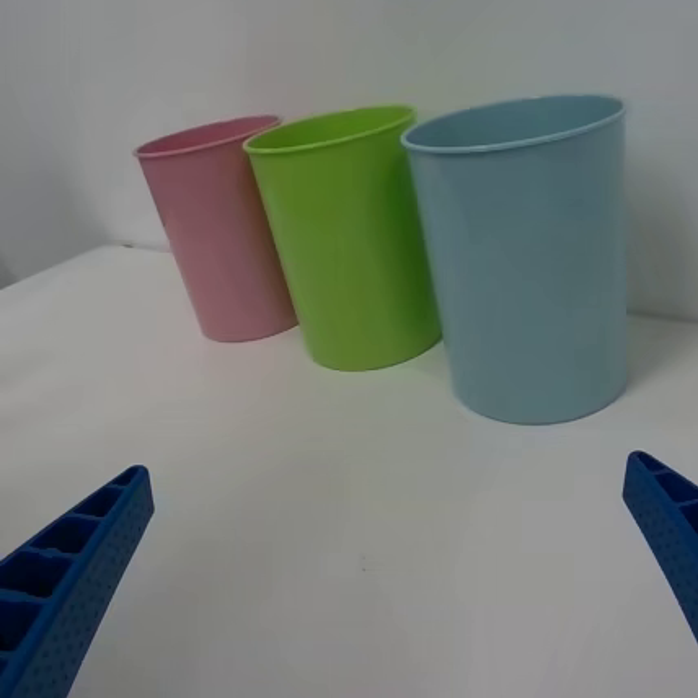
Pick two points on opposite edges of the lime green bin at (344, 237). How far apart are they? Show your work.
Physical span ~ 26.7 cm
Edges: (329, 115), (356, 371)
Apparent span = sqrt((356 - 329)**2 + (371 - 115)**2) = 257 px
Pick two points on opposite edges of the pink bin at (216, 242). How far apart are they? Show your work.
Physical span ~ 26.5 cm
Edges: (205, 126), (247, 340)
Apparent span = sqrt((247 - 205)**2 + (340 - 126)**2) = 218 px
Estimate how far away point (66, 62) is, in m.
1.028
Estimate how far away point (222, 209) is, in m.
0.658
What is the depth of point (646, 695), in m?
0.300
